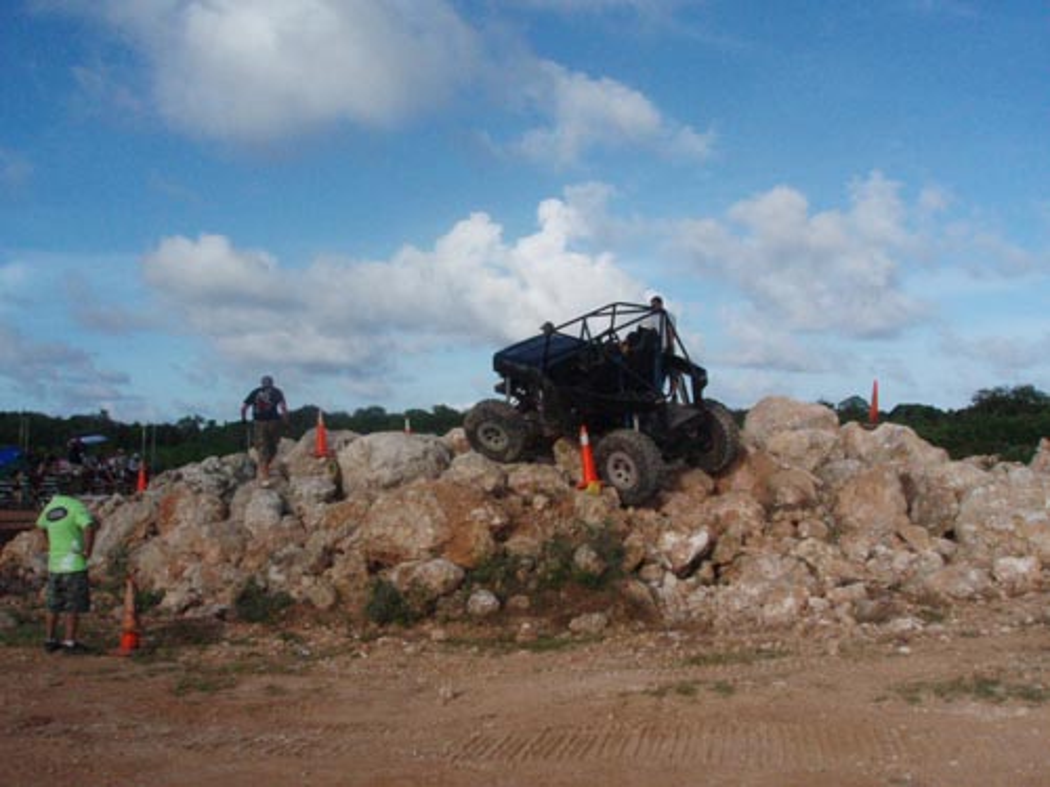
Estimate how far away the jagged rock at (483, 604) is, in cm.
989.1
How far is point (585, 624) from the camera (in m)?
9.547
